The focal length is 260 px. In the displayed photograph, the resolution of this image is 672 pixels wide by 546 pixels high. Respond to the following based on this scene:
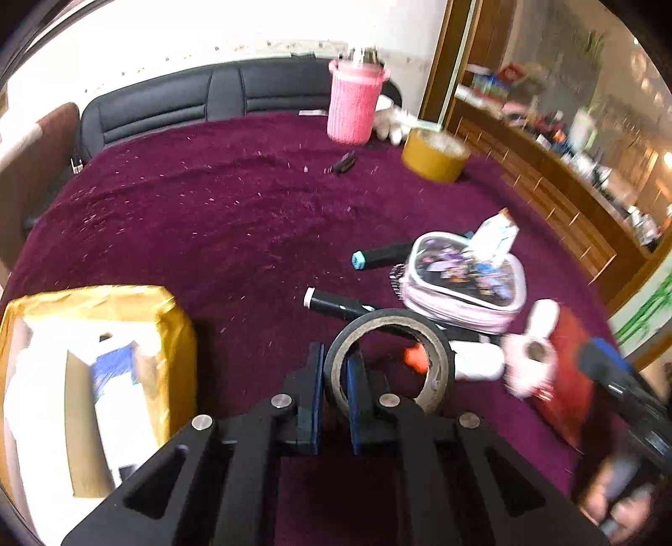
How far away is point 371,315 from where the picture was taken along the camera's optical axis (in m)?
0.114

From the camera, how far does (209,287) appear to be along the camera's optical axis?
7.44 inches

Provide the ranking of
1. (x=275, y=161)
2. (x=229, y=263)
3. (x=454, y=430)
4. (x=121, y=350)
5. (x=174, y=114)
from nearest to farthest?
(x=454, y=430), (x=121, y=350), (x=229, y=263), (x=275, y=161), (x=174, y=114)

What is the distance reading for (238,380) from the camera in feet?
0.491

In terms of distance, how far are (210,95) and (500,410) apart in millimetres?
1451

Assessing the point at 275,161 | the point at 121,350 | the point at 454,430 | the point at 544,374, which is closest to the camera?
the point at 454,430

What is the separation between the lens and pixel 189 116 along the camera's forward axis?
0.917 metres

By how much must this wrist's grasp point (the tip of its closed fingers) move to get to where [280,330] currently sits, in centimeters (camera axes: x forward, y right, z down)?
(4.6, -3.8, -0.2)

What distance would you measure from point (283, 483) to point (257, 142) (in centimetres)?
43.3

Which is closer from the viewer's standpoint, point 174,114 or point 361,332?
point 361,332

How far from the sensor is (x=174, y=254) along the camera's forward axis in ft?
0.670

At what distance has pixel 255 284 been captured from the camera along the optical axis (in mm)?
197

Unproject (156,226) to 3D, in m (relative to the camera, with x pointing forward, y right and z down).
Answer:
(0.223, -0.191, -0.060)

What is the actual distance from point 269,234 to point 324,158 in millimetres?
179

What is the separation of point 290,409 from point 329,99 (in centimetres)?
144.6

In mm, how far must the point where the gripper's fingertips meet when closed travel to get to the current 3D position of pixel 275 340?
58

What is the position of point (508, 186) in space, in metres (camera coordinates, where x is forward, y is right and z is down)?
(0.395, 0.339, -0.188)

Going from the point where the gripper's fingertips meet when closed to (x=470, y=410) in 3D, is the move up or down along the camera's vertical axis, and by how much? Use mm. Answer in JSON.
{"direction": "down", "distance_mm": 58}

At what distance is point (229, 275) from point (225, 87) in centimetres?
125.6

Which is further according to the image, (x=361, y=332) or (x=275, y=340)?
(x=275, y=340)

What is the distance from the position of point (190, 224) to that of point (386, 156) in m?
0.317

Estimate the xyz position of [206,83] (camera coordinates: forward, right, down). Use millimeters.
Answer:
(853, -623, -968)

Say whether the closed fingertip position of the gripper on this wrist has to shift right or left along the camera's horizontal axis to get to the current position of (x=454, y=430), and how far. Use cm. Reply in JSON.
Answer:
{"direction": "right", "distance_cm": 3.6}

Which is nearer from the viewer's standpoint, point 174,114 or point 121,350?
point 121,350

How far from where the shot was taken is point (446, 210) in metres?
0.306

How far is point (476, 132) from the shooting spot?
931 millimetres

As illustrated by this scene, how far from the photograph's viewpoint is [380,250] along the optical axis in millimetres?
225
